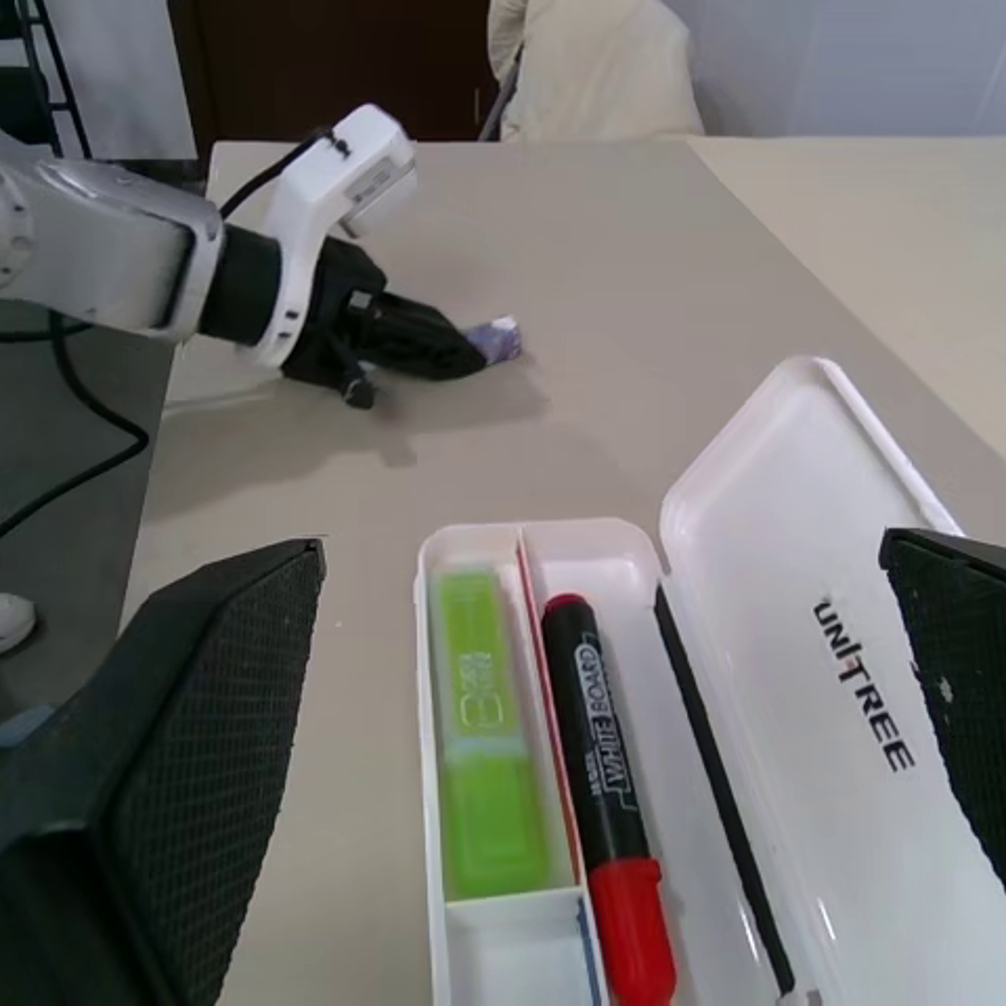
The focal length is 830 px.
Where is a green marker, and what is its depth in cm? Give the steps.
Position in the image: (489, 786)
Endpoints: (440, 736), (523, 729)
Apparent size = sqrt((523 - 440)^2 + (736 - 729)^2) = 83 px
True size: about 2.5 cm
Distance = focal length * true size / apparent size = 830 * 2.5 / 83 = 25.0 cm
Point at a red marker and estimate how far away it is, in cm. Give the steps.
Position in the image: (623, 870)
Endpoints: (575, 807), (635, 795)
Apparent size = sqrt((635 - 575)^2 + (807 - 795)^2) = 61 px
True size: about 1.7 cm
Distance = focal length * true size / apparent size = 830 * 1.7 / 61 = 23.1 cm
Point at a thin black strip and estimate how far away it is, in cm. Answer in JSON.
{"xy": [730, 816], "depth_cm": 24.5}
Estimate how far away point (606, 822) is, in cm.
23.0
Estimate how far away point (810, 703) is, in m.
0.234
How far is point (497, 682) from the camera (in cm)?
26.5
